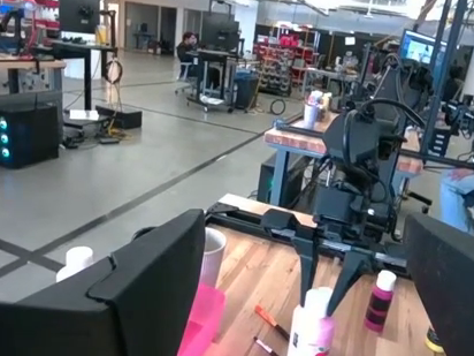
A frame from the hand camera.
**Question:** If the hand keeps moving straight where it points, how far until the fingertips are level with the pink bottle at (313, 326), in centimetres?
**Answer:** The gripper's remaining advance to be level with the pink bottle at (313, 326) is 23.9cm.

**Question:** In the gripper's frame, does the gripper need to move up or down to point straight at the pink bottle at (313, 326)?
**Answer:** In gripper coordinates, pointing straight at the pink bottle at (313, 326) requires the gripper to move down.

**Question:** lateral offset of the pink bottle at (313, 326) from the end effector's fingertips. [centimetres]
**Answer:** I need to move sideways to line up with the pink bottle at (313, 326), and the move is 3.4cm right.

